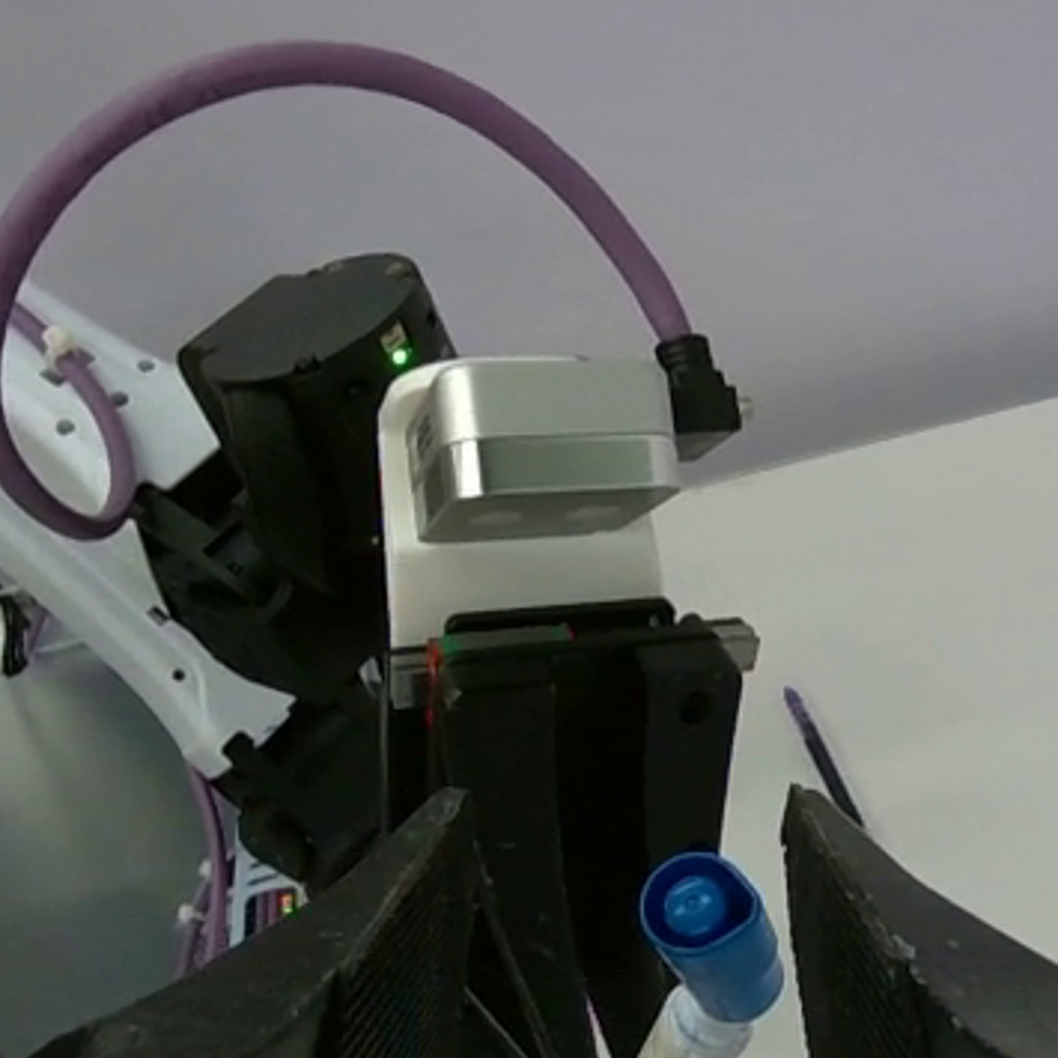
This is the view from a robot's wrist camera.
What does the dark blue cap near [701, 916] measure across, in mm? 14 mm
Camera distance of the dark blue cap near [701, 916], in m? Looks like 0.155 m.
